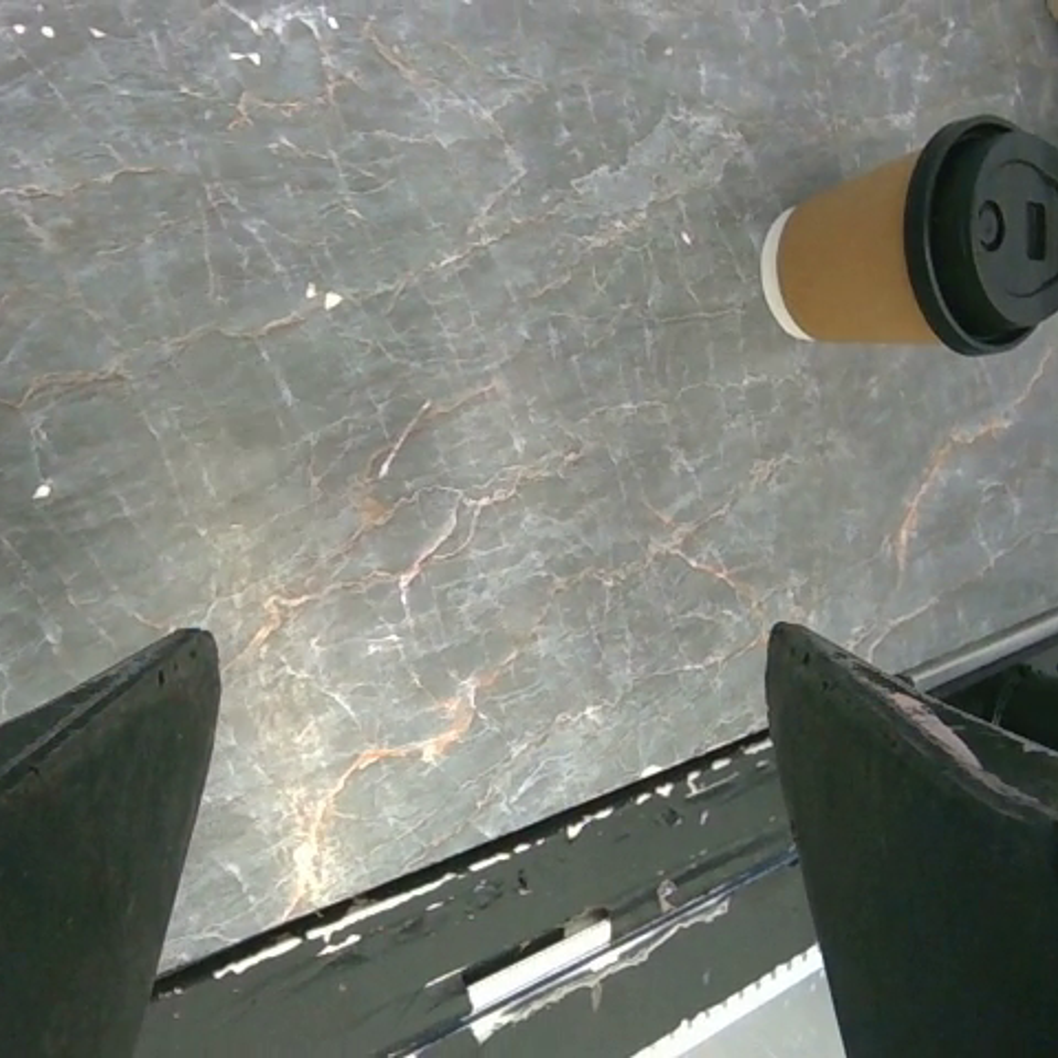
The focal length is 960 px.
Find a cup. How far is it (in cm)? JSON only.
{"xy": [935, 252], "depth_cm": 34.1}
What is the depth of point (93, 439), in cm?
28.7
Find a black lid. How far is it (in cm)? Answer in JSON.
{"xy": [995, 192], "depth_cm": 34.0}
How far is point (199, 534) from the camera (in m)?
0.305
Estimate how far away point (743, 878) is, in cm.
44.2
